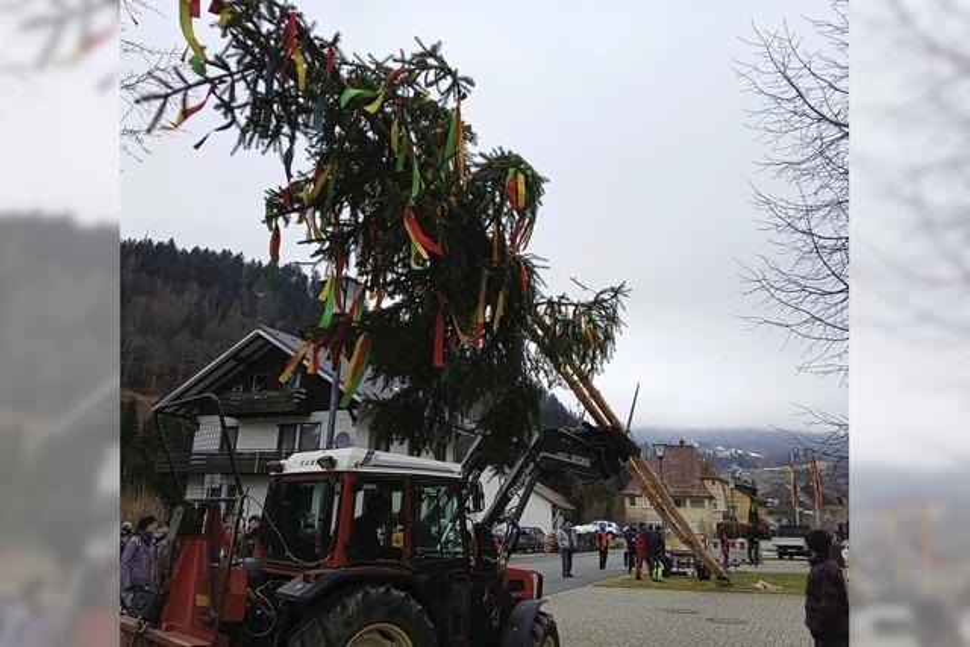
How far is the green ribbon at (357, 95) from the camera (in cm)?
485.4
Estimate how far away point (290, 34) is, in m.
4.500
